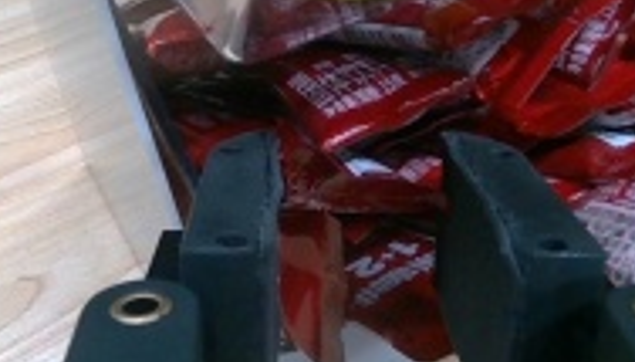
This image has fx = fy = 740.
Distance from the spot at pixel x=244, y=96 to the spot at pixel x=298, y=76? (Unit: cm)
1.4 cm.
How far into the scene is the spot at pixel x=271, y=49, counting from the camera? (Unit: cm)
9.8 cm.
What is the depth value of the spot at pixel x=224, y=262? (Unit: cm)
7.4 cm.
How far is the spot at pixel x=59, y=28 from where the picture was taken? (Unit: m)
0.177 m.
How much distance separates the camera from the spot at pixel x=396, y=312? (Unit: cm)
9.6 cm.
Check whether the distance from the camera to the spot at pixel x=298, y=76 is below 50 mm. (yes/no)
No.
